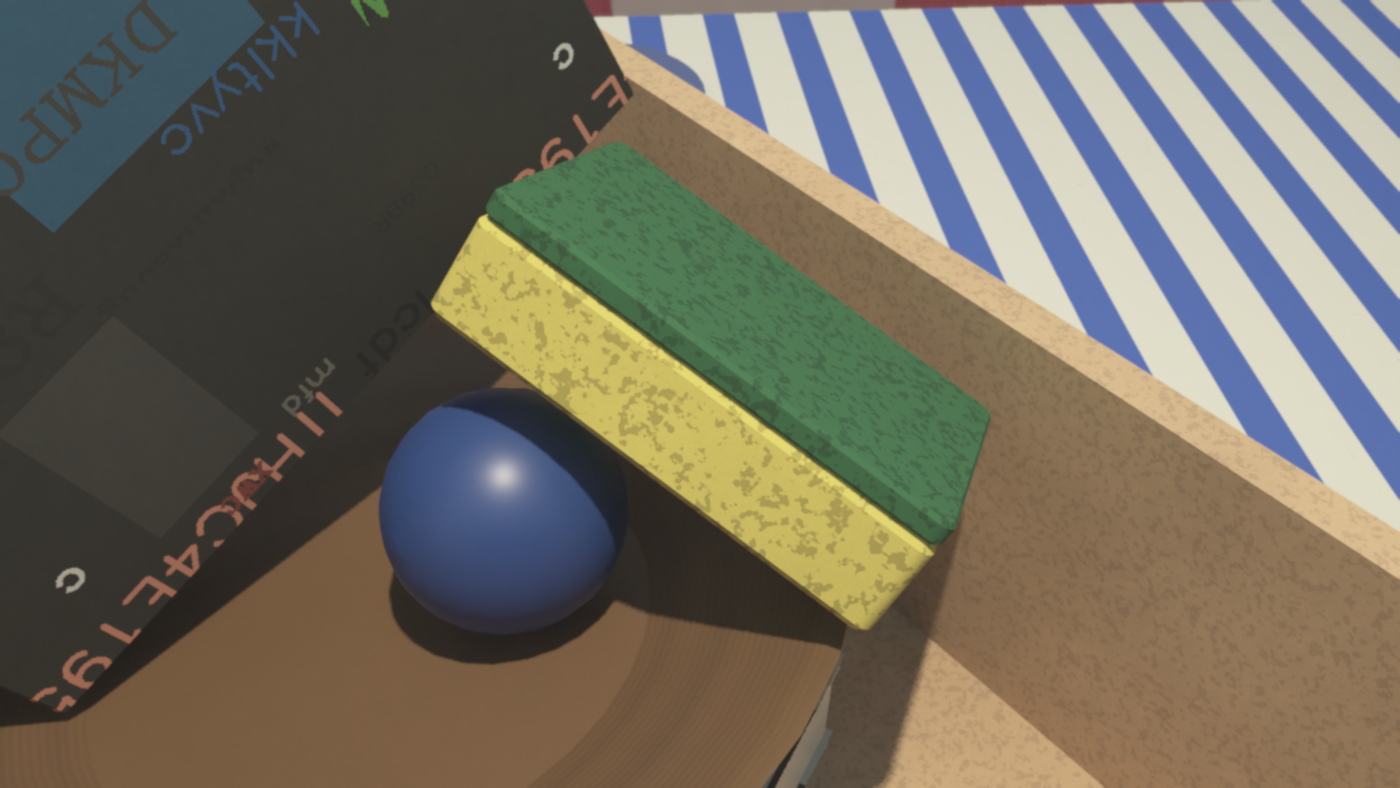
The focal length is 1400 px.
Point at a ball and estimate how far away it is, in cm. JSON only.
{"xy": [502, 512], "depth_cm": 29.1}
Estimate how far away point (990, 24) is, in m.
0.701
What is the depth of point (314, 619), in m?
0.340
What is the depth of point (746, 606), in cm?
31.1
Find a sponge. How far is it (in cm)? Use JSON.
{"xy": [720, 374], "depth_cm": 26.7}
